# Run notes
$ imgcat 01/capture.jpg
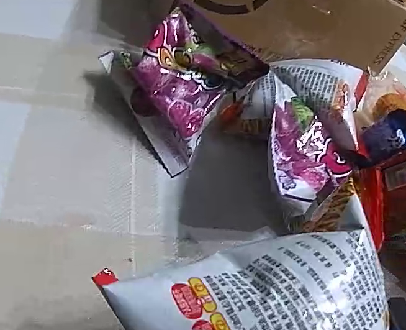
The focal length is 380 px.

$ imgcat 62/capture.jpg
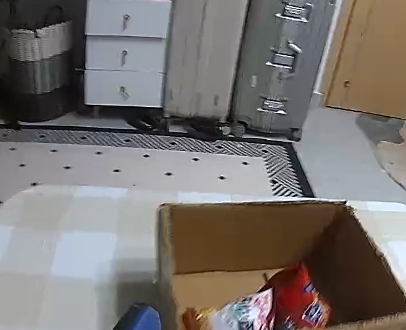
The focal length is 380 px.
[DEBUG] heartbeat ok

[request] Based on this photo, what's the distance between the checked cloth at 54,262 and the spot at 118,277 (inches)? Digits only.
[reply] 4.1
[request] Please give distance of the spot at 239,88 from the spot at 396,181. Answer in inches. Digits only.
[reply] 39.6
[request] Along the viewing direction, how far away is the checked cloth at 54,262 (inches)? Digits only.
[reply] 20.2
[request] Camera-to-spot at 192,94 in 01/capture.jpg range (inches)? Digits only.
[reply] 8.4
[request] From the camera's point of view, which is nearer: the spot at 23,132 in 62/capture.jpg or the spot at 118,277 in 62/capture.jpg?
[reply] spot at 118,277 in 62/capture.jpg
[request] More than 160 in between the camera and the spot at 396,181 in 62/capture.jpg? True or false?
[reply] false
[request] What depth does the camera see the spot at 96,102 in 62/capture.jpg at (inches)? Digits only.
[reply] 83.2
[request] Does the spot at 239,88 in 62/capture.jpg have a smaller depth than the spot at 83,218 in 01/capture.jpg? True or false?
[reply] false
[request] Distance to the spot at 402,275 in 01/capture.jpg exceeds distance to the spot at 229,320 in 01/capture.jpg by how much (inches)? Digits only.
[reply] 4.9
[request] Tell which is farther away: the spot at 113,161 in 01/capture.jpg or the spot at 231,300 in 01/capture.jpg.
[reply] spot at 113,161 in 01/capture.jpg
